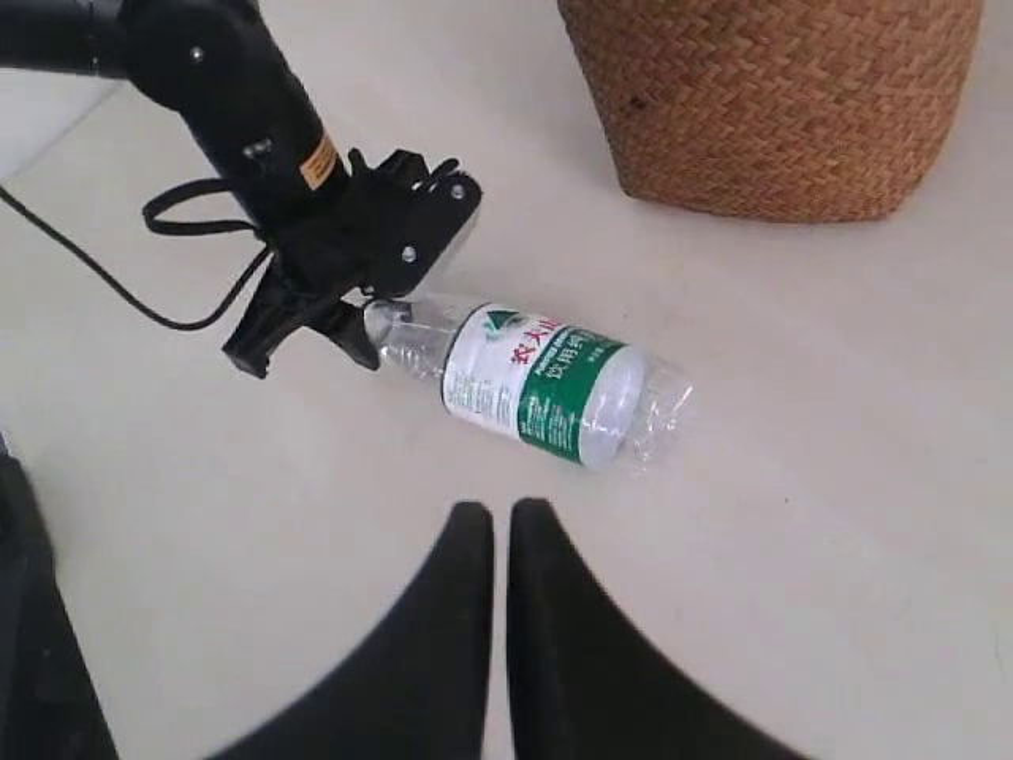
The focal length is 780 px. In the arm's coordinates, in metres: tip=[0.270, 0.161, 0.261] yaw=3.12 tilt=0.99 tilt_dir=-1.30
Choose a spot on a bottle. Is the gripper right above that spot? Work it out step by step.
Bottle: pixel (572, 391)
Spot straight below the gripper: (735, 748)
Error right in the picture ≈ -0.046 m
Error up in the picture ≈ 0.147 m
Picture right, in the arm's axes = (cos(yaw), sin(yaw)) = (cos(3.12), sin(3.12)) = (-1.000, 0.022)
Picture up, in the arm's axes = (-sin(yaw), cos(yaw)) = (-0.022, -1.000)
Move = error right × picture right + error up × picture up = -0.046 × (-1.000, 0.022) + 0.147 × (-0.022, -1.000) = (0.043, -0.148) m
Target = tip + move = (0.270, 0.161) + (0.043, -0.148) = (0.313, 0.013) m
Distance to move = √(0.043² + (-0.148)²) = 0.154 m
Lined up (within 0.02 m)? 0.154 ≥ 0.02, so no
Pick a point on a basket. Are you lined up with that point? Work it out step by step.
Basket: pixel (765, 110)
Spot straight below the gripper: (735, 748)
Error right in the picture ≈ 0.064 m
Error up in the picture ≈ 0.259 m
Picture right, in the arm's axes = (cos(yaw), sin(yaw)) = (cos(3.12), sin(3.12)) = (-1.000, 0.022)
Picture up, in the arm's axes = (-sin(yaw), cos(yaw)) = (-0.022, -1.000)
Move = error right × picture right + error up × picture up = 0.064 × (-1.000, 0.022) + 0.259 × (-0.022, -1.000) = (-0.070, -0.258) m
Target = tip + move = (0.270, 0.161) + (-0.070, -0.258) = (0.200, -0.097) m
Distance to move = √((-0.070)² + (-0.258)²) = 0.267 m
Lined up (within 0.02 m)? 0.267 ≥ 0.02, so no
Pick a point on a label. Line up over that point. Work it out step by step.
Label: pixel (523, 372)
Spot straight below the gripper: (735, 748)
Error right in the picture ≈ -0.072 m
Error up in the picture ≈ 0.162 m
Picture right, in the arm's axes = (cos(yaw), sin(yaw)) = (cos(3.12), sin(3.12)) = (-1.000, 0.022)
Picture up, in the arm's axes = (-sin(yaw), cos(yaw)) = (-0.022, -1.000)
Move = error right × picture right + error up × picture up = -0.072 × (-1.000, 0.022) + 0.162 × (-0.022, -1.000) = (0.068, -0.164) m
Target = tip + move = (0.270, 0.161) + (0.068, -0.164) = (0.338, -0.003) m
Distance to move = √(0.068² + (-0.164)²) = 0.178 m
Already lined up (within 0.02 m)? 0.178 ≥ 0.02, so no
